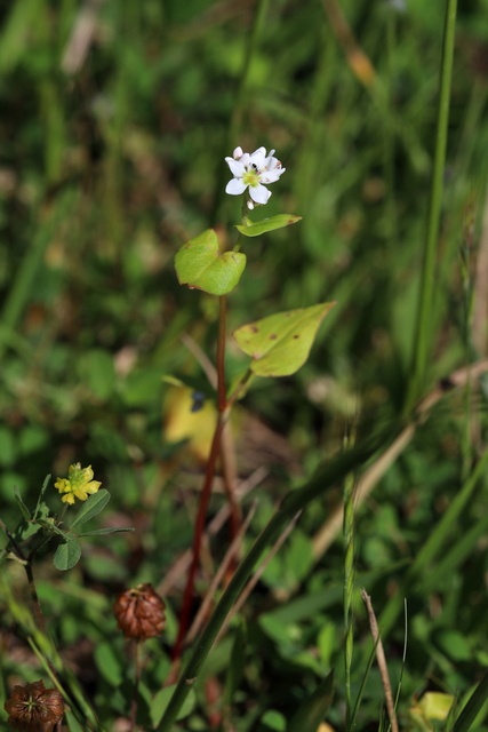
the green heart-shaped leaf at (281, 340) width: 12 millimeters.
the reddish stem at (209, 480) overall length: 77 millimeters.
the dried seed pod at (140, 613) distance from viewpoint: 198 millimeters.
